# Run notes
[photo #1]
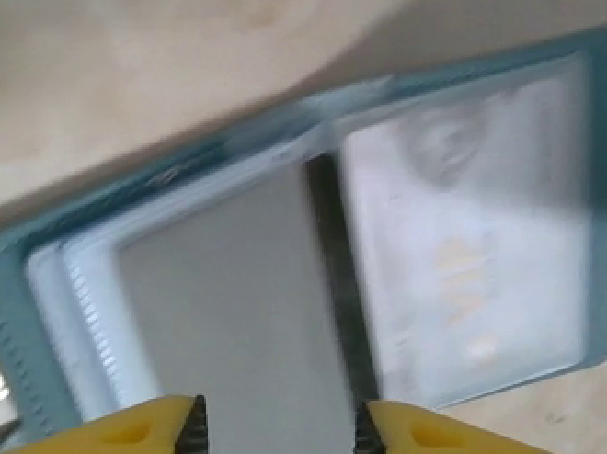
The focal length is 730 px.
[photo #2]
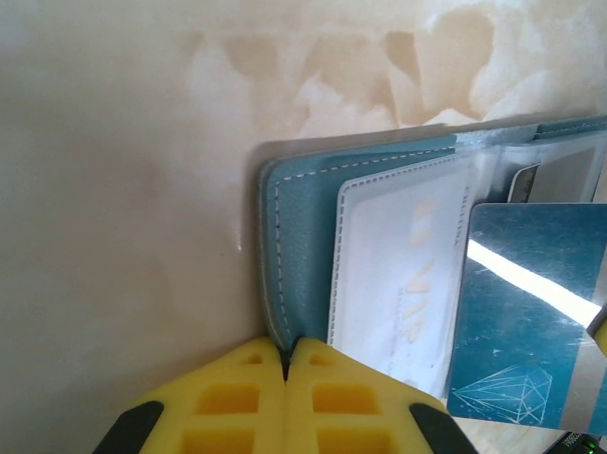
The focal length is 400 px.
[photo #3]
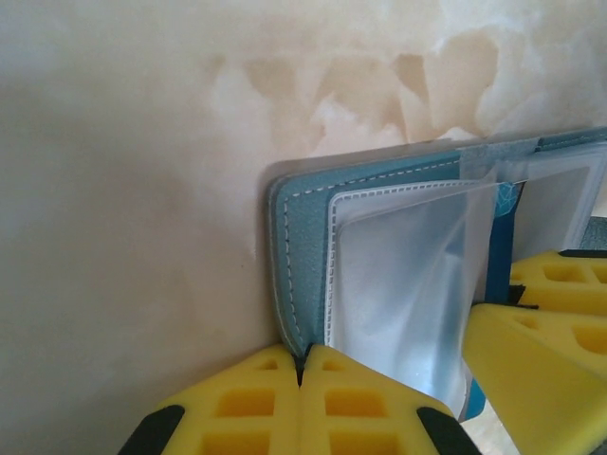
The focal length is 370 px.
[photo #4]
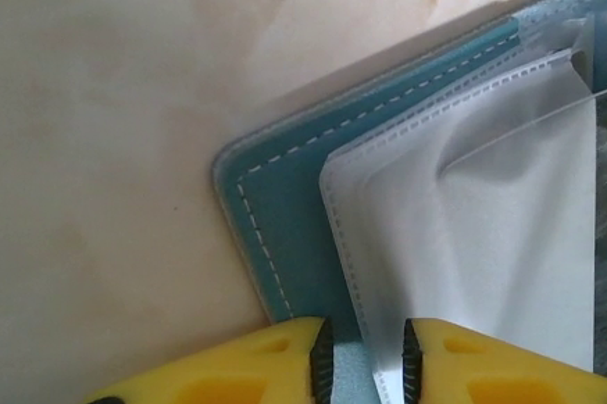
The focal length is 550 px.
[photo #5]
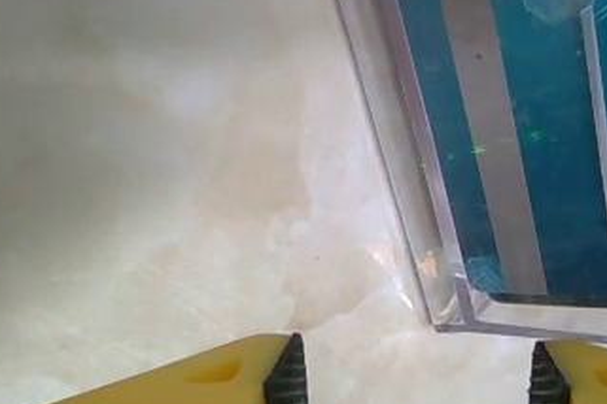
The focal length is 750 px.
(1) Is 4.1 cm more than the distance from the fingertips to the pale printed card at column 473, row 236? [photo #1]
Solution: nope
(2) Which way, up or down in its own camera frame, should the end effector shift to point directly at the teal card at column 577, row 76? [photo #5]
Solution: Direction: up.
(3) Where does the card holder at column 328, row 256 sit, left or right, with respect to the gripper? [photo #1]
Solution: The answer is right.
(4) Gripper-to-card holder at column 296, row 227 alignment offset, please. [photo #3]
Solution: Move 0.1 cm to the left and 3.9 cm up to align with the card holder at column 296, row 227.
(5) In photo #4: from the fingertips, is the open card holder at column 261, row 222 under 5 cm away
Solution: yep
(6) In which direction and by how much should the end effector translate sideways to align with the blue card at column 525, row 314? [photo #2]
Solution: About 7.4 cm to the right.
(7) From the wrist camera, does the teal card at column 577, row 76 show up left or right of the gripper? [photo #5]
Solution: Right, that's it.
